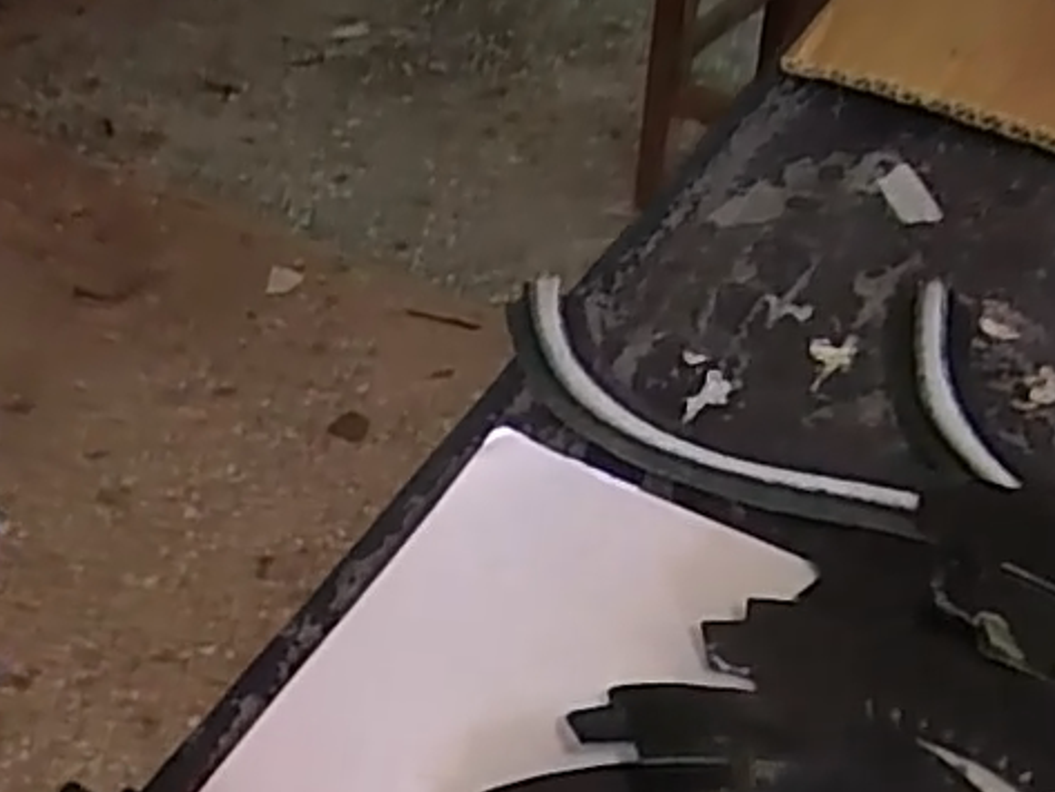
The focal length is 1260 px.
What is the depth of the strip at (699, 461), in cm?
26.9
